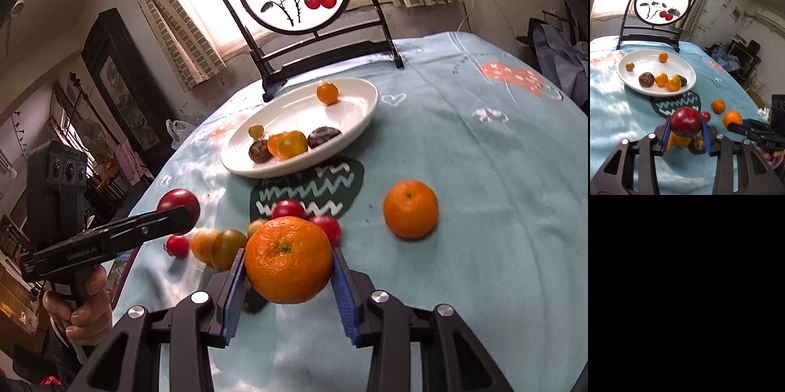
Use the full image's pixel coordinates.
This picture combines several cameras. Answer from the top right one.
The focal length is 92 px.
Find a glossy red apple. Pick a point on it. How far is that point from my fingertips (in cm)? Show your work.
Where the fingertips would meet: pixel (685, 119), depth: about 13.1 cm
Glossy red apple: pixel (685, 121), depth: about 9.9 cm
Ahead = object depth - fingertip depth = 9.9 - 13.1 = -3.2 cm
Right of the fingertips: about 0.0 cm
Down from the fingertips: about -0.6 cm
Total distance = sqrt(ahead^2 + right^2 + down^2) = sqrt((-3.2)^2 + 0.0^2 + (-0.6)^2) = 3.3 cm
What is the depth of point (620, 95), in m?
0.177
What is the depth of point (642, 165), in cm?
4.3
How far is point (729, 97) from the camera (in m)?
0.351
